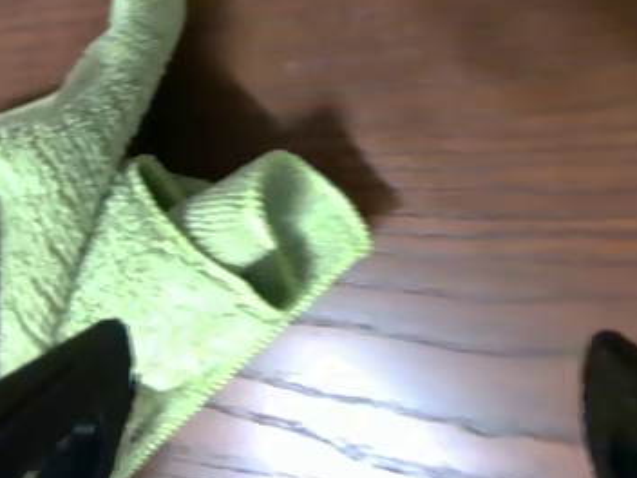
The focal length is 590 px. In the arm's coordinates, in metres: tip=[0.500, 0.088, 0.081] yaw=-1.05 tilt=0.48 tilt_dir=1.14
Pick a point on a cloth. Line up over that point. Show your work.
Cloth: at (78, 259)
Going straight down, the gripper lands at: (438, 258)
Offset right in the picture ≈ -0.099 m
Offset up in the picture ≈ 0.000 m
Picture right, in the arm's axes = (cos(yaw), sin(yaw)) = (cos(-1.05), sin(-1.05)) = (0.498, -0.867)
Picture up, in the arm's axes = (-sin(yaw), cos(yaw)) = (0.867, 0.498)
Move = offset right × picture right + offset up × picture up = -0.099 × (0.498, -0.867) + 0.000 × (0.867, 0.498) = (-0.049, 0.086) m
Goal = tip + move = (0.500, 0.088) + (-0.049, 0.086) = (0.451, 0.174) m
Distance to move = √((-0.049)² + 0.086²) = 0.099 m
Lined up before the move (within 0.02 m)? 0.099 ≥ 0.02, so no
